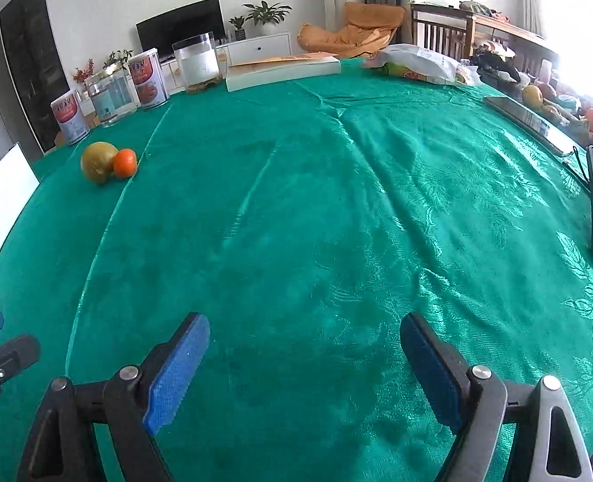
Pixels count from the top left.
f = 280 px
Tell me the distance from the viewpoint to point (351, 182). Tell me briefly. Roughly 20 cm.
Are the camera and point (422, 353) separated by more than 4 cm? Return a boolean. true
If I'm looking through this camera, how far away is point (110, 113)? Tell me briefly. Looks like 43 cm.
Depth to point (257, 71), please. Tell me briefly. Point (257, 71) sits about 41 cm away.
